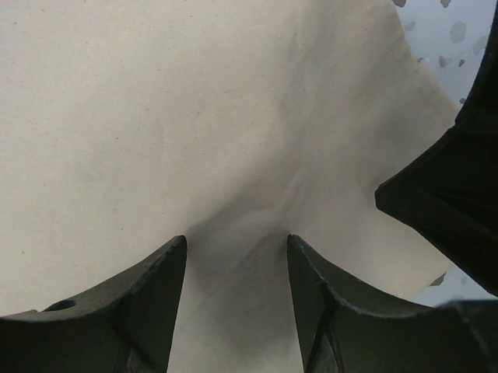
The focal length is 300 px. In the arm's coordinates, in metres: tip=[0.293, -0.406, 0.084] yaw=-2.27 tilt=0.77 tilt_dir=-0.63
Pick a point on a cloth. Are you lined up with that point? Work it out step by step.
Cloth: pixel (232, 124)
Spot straight below the gripper: (237, 239)
Offset right in the image ≈ -0.002 m
Offset up in the image ≈ 0.055 m
Image right, in the arm's axes = (cos(yaw), sin(yaw)) = (cos(-2.27), sin(-2.27)) = (-0.644, -0.765)
Image up, in the arm's axes = (-sin(yaw), cos(yaw)) = (0.765, -0.644)
Move = offset right * image right + offset up * image up = -0.002 * (-0.644, -0.765) + 0.055 * (0.765, -0.644) = (0.043, -0.034) m
Goal = tip + move = (0.293, -0.406) + (0.043, -0.034) = (0.336, -0.440) m
Length of the move = sqrt(0.043^2 + (-0.034)^2) = 0.055 m
Lined up (within 0.02 m)? 0.055 >= 0.02, so no
